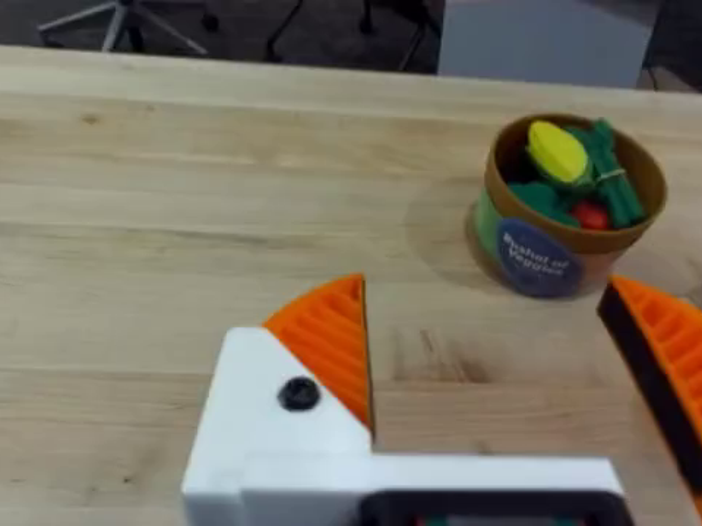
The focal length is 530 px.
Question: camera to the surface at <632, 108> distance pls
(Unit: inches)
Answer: about 19.1 inches

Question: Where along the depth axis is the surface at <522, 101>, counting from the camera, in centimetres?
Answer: about 48.4 centimetres

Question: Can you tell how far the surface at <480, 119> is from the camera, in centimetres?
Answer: about 48.2 centimetres

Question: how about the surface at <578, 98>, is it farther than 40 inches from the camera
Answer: nope

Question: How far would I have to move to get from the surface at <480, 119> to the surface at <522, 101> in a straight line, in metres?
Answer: about 0.043 metres

